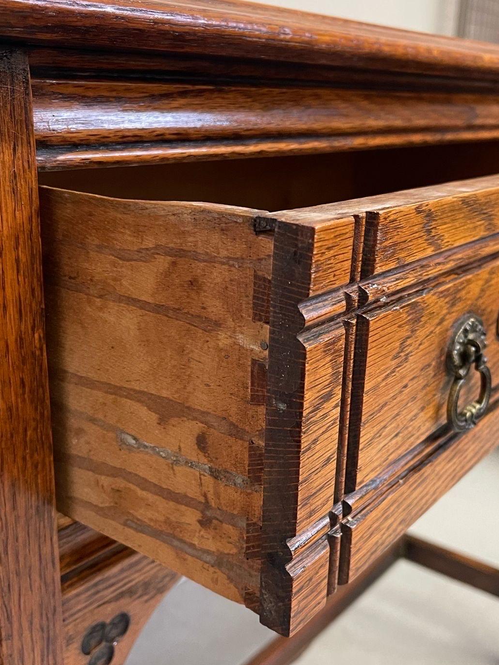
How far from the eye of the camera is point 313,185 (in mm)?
913

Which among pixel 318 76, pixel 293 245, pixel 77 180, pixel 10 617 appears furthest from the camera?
pixel 77 180

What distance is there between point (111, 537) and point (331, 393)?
166 millimetres

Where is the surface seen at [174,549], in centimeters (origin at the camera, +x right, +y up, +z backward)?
(-4, -11, -39)

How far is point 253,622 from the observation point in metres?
1.25

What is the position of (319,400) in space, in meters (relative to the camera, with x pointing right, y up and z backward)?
(0.03, -0.03, -0.32)

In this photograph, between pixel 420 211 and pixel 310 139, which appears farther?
pixel 310 139

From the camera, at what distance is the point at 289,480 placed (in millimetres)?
327

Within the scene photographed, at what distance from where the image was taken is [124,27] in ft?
1.15

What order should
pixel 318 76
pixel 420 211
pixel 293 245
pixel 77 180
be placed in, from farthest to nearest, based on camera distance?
pixel 77 180, pixel 318 76, pixel 420 211, pixel 293 245

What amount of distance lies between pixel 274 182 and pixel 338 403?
0.55 meters

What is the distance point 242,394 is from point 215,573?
10cm

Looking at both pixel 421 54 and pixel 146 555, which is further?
pixel 421 54

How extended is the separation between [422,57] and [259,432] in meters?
0.33

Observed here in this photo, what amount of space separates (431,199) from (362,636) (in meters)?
1.07

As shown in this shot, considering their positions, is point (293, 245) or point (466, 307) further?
point (466, 307)

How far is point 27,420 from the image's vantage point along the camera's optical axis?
1.32ft

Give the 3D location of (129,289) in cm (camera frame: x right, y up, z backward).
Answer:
(-6, 2, -36)

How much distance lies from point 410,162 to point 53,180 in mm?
567

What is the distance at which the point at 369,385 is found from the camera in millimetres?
356

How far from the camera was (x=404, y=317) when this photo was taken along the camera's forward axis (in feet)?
1.21

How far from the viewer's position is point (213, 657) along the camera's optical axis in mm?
1178

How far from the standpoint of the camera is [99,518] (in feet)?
1.38
